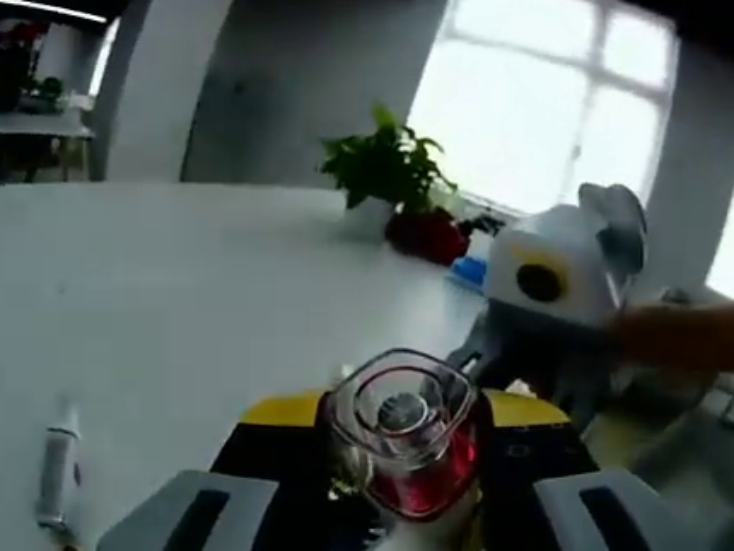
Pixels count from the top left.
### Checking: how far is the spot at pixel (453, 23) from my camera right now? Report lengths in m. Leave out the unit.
1.99

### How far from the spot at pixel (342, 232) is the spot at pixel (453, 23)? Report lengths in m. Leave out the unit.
1.97

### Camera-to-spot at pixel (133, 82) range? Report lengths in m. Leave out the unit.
1.80

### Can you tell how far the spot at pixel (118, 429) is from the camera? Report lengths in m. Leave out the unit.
0.23

